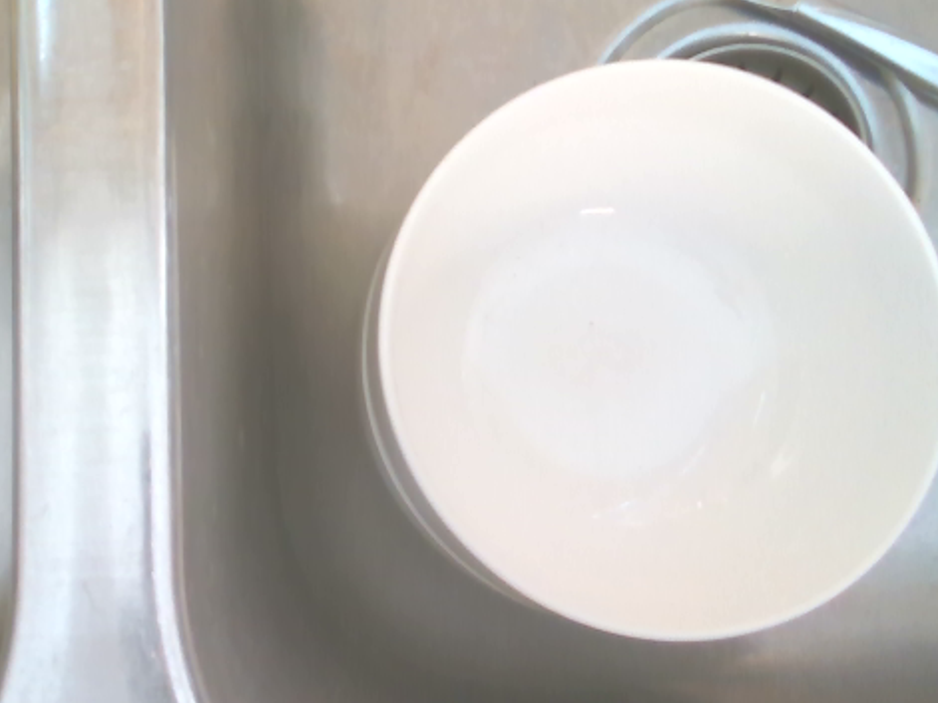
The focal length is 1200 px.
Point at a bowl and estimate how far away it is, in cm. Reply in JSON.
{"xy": [654, 363], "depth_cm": 34.7}
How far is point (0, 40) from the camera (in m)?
0.421
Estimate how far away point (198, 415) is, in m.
0.251
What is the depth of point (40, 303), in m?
0.226
